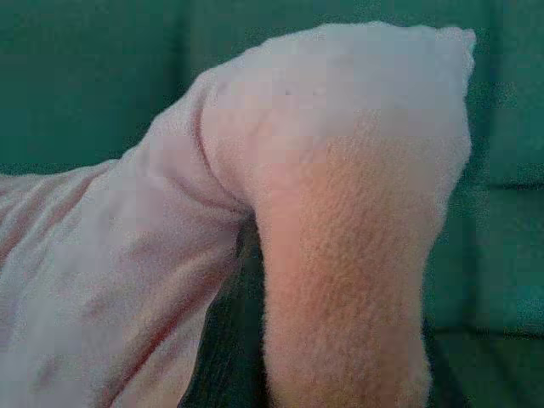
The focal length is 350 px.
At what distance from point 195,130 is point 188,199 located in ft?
0.066

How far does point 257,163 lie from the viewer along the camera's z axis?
7.0 centimetres

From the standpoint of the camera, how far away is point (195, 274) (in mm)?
94

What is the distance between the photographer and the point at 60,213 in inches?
5.22

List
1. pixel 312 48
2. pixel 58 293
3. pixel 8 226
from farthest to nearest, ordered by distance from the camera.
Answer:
pixel 8 226 > pixel 58 293 > pixel 312 48

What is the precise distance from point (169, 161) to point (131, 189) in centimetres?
1.6

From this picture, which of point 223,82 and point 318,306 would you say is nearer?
point 318,306

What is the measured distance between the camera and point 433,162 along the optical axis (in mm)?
63

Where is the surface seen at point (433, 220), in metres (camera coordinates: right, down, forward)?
(0.028, 0.003, 0.061)

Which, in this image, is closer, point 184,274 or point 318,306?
point 318,306

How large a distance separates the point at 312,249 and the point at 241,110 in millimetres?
42

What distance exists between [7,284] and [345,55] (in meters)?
0.135

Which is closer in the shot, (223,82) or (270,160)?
(270,160)

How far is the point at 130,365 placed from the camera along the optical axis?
8.5 cm

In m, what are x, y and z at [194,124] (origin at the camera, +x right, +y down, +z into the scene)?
(-0.023, -0.023, 0.101)

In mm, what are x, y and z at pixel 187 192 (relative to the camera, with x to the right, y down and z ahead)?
(-25, -3, 100)

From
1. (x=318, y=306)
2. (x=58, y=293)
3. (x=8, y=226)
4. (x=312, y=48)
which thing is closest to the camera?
(x=318, y=306)

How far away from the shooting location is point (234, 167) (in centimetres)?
8.4

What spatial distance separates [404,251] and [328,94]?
0.032m

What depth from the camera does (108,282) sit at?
93 millimetres

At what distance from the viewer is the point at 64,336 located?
9.2cm

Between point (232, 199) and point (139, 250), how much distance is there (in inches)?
1.14

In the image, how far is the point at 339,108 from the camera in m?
0.063
